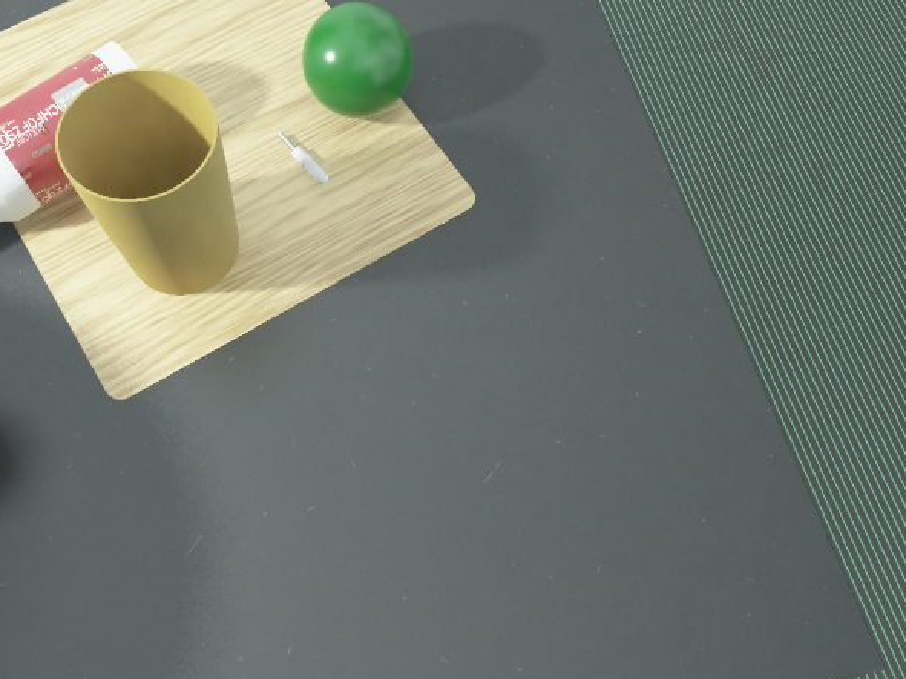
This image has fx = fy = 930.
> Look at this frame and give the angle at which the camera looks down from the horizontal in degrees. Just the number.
66
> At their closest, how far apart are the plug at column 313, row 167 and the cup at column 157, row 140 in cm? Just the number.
6
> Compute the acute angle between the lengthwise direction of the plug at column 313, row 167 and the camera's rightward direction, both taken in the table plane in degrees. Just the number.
49
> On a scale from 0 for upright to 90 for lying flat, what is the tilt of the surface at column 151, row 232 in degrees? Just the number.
3
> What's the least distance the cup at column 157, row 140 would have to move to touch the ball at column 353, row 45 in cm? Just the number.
9
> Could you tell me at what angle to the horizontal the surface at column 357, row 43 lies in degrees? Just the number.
24
